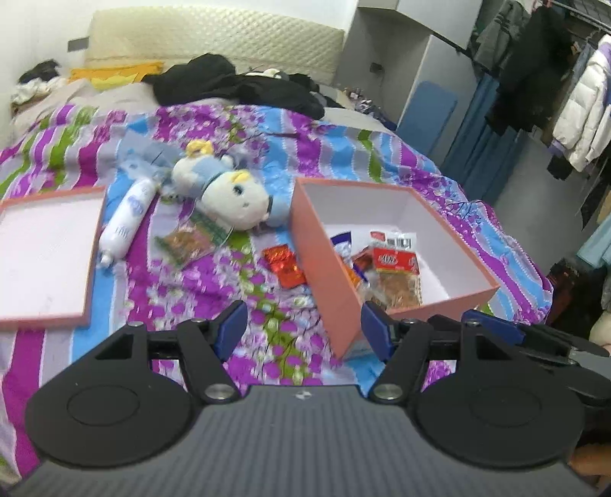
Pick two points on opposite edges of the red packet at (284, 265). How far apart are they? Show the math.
Physical size ≈ 5.1 cm
Opposite edges: (273, 272), (296, 259)
Size in pixels = √((296 − 273)² + (272 − 259)²) = 26 px
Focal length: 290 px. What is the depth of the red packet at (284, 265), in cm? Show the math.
Depth = focal length × physical size / size in pixels = 290 × 5.1 / 26 = 56.9 cm
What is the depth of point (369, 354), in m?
0.407
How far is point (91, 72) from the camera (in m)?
1.178
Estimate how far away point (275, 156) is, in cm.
78.6
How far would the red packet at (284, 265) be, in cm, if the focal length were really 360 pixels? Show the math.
Depth = focal length × physical size / size in pixels = 360 × 5.1 / 26 = 70.6 cm
